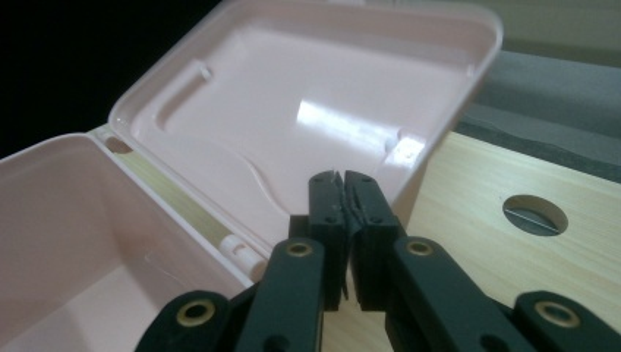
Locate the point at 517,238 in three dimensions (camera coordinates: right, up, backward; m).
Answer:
(0.176, -0.052, -0.266)

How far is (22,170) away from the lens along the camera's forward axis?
0.204 meters

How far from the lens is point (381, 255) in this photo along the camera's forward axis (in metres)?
0.077

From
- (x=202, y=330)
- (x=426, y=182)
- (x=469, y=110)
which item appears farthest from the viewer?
(x=469, y=110)

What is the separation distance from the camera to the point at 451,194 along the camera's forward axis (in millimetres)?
310

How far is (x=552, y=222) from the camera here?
0.938ft

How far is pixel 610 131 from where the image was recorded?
1321 millimetres

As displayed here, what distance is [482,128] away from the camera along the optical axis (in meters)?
1.422

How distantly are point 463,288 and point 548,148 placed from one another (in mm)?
1545

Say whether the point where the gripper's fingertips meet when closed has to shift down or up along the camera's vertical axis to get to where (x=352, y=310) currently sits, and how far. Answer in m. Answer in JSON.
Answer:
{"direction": "down", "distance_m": 0.089}

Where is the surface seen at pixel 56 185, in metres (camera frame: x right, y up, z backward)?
(-0.176, -0.006, -0.219)

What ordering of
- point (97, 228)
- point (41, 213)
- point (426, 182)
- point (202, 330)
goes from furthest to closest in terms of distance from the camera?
point (426, 182) > point (97, 228) > point (41, 213) > point (202, 330)

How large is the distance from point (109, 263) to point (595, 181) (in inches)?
18.04

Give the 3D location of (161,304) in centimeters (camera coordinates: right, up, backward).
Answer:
(-11.6, -10.0, -24.8)

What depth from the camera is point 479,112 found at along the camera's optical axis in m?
1.525

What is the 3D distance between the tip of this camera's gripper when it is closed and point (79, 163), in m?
0.202

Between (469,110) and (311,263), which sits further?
(469,110)

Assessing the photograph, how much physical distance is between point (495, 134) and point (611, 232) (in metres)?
1.274

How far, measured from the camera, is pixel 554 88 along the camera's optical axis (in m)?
1.619

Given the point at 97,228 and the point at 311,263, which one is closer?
the point at 311,263

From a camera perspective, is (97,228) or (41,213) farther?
(97,228)

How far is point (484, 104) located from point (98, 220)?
5.666ft

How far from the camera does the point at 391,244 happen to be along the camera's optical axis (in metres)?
0.077

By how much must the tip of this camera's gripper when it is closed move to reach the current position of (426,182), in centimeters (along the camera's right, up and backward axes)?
(11.1, 0.3, -21.3)

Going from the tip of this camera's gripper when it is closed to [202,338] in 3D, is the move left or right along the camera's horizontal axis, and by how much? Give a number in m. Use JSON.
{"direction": "left", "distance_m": 0.026}

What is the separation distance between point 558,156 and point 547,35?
467mm

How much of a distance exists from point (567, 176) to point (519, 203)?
0.204 feet
